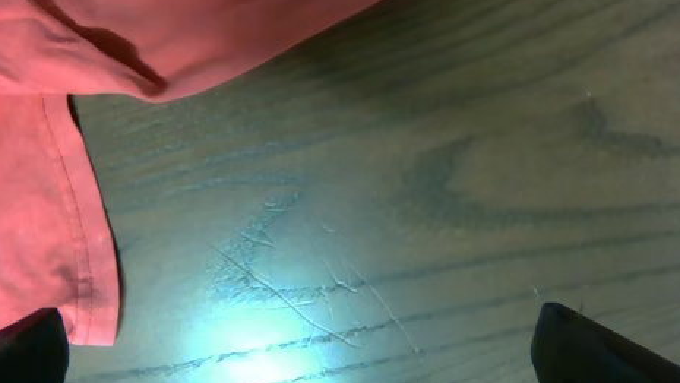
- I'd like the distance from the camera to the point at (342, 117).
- 8.2 inches
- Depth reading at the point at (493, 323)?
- 8.9 inches
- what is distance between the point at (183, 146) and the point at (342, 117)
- 2.8 inches
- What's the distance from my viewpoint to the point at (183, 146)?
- 8.1 inches
